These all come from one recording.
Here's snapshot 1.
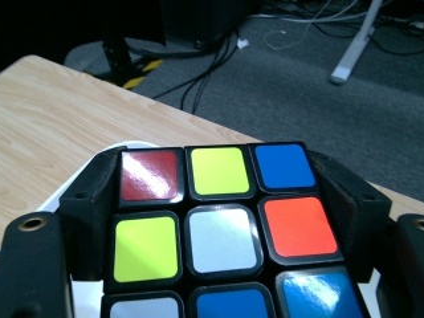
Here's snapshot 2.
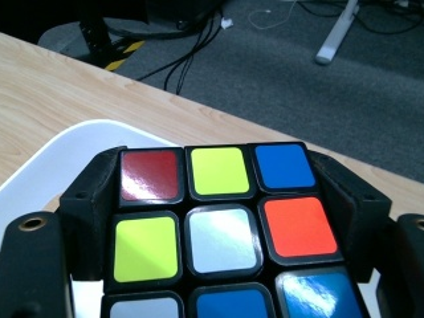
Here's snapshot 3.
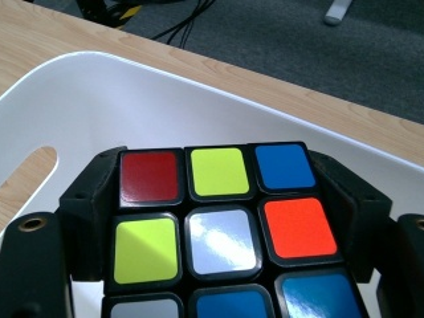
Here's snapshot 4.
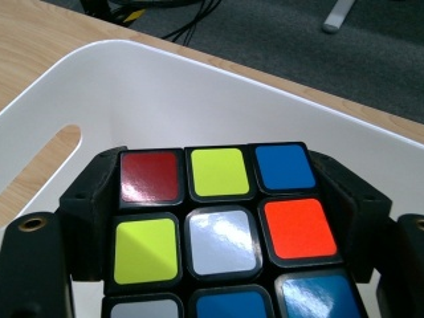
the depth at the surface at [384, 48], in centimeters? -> 129.7 centimeters.
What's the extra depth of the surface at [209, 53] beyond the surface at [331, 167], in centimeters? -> 120.5 centimeters.
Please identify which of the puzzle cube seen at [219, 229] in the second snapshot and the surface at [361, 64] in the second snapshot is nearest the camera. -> The puzzle cube seen at [219, 229] in the second snapshot.
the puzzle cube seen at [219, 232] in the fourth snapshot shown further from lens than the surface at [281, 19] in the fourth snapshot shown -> No.
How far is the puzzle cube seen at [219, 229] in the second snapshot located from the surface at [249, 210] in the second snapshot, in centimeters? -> 1.1 centimeters.
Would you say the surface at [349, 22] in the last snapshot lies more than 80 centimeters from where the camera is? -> Yes.
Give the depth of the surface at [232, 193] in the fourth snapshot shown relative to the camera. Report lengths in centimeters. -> 8.6 centimeters.
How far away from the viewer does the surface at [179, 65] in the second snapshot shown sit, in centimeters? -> 140.9 centimeters.
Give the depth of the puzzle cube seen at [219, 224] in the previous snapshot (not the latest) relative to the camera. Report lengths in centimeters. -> 8.0 centimeters.
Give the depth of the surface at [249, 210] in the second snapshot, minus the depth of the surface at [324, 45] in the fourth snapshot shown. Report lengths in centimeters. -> -122.5 centimeters.
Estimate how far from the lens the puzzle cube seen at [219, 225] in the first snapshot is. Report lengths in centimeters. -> 7.9 centimeters.
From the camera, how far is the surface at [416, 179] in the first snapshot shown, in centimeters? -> 110.7 centimeters.
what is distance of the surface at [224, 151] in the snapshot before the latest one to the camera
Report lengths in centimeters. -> 9.4 centimeters.
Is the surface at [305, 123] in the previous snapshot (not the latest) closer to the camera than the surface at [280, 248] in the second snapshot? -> No.
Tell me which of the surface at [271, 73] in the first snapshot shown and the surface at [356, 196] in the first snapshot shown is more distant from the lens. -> The surface at [271, 73] in the first snapshot shown.
